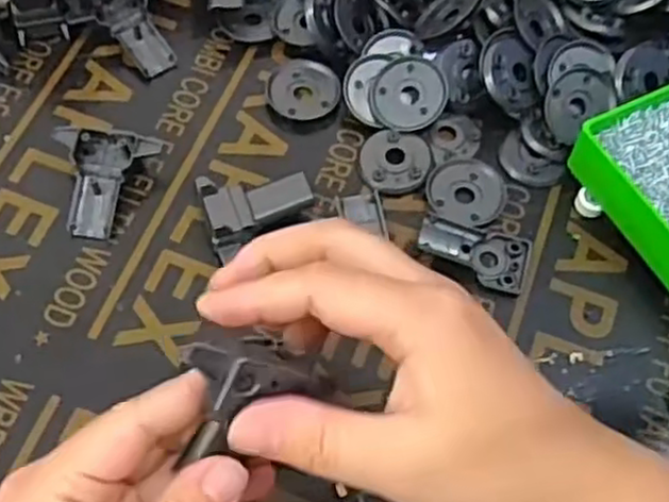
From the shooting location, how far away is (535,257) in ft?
1.367

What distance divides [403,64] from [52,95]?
205 mm

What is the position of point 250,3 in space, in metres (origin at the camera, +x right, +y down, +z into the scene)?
(-0.052, -0.150, 0.483)

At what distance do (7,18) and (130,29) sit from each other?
0.072 metres

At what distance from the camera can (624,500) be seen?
0.255m

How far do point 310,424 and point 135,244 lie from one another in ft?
0.671

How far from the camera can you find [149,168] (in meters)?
0.432

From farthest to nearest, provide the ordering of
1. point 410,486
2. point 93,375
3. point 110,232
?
1. point 110,232
2. point 93,375
3. point 410,486

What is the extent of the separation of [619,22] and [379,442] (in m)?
0.339

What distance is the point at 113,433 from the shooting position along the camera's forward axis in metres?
0.246

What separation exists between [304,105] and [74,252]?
0.156 m

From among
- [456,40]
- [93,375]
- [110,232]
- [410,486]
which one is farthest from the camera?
[456,40]

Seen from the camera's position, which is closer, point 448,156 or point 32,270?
point 32,270

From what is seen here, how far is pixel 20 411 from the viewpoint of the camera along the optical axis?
14.10 inches

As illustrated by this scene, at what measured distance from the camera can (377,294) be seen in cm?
24.9

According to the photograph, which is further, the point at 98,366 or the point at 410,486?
the point at 98,366

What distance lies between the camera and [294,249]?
278mm

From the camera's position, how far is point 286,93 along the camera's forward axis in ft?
1.503

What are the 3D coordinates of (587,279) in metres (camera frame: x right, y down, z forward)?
(0.134, 0.016, 0.413)

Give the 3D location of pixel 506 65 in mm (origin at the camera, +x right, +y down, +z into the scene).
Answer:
(95, -102, 440)

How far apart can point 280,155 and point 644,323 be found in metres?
0.217

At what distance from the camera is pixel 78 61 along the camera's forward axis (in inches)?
18.32

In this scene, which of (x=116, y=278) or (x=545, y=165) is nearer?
(x=116, y=278)
